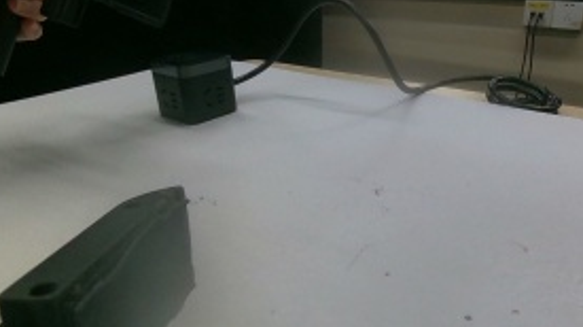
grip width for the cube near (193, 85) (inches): 2.8
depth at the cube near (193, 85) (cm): 42.5
